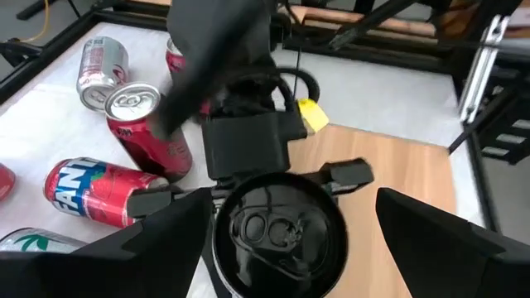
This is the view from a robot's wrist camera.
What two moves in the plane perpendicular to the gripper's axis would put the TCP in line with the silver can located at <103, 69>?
In the tool frame, pointing the fingers straight at the silver can located at <103, 69> calls for a shift of 24.9 centimetres to the left and 3.5 centimetres up.

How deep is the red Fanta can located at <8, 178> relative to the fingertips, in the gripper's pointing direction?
20.0 centimetres.

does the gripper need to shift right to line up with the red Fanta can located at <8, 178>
nope

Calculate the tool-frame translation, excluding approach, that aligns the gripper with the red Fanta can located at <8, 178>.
The sideways and vertical offset from the gripper's axis to the red Fanta can located at <8, 178> is 33.1 centimetres to the left and 8.8 centimetres down.

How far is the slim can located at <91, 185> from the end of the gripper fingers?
Around 25.1 centimetres to the slim can located at <91, 185>.

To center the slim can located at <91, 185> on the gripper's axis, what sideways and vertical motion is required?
In the gripper frame, pointing the fingers straight at the slim can located at <91, 185> calls for a shift of 19.1 centimetres to the left and 7.1 centimetres down.

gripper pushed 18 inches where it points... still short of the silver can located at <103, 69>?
nope

